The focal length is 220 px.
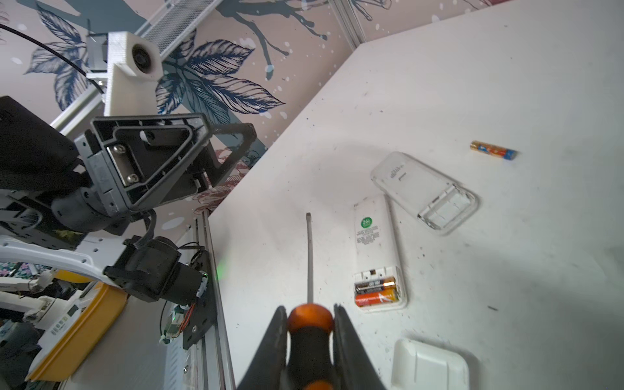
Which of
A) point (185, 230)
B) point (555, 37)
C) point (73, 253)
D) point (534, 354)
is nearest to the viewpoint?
point (534, 354)

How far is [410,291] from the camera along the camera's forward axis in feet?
0.71

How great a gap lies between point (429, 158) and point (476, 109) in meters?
0.09

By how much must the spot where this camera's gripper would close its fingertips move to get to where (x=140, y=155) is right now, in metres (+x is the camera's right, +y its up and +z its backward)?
(-0.128, 0.076, -0.071)

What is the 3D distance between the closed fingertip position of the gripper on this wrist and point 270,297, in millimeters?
258

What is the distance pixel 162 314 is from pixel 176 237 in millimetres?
273

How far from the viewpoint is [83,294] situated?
643 millimetres

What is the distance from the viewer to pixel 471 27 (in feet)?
1.32

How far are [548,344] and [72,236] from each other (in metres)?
0.45

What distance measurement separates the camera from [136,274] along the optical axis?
13.33 inches

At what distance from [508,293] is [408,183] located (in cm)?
13.5

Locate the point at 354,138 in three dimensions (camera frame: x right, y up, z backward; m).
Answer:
(0.084, 0.096, -0.427)

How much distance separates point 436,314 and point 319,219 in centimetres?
19.9

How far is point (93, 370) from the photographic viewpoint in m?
0.53

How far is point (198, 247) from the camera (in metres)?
0.50

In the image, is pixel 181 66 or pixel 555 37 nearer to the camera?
pixel 555 37

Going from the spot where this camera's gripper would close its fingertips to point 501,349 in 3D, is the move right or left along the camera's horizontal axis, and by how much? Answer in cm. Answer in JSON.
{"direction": "right", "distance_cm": 14.1}

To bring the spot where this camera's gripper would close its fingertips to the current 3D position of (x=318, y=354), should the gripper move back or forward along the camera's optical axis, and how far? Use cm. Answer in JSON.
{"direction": "back", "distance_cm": 2.0}

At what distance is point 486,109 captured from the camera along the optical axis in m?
0.28

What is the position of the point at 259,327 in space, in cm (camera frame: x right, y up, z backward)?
(-7.3, -17.8, -30.7)

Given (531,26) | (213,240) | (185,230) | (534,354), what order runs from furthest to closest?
(185,230) > (213,240) > (531,26) > (534,354)

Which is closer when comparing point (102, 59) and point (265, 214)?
point (102, 59)

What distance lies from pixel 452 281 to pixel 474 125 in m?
0.19

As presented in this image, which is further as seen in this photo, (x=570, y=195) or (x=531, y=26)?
(x=531, y=26)

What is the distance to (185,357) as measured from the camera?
1.168 feet

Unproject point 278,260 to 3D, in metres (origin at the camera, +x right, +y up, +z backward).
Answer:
(-0.055, -0.106, -0.363)

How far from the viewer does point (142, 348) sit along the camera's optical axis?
0.45 metres
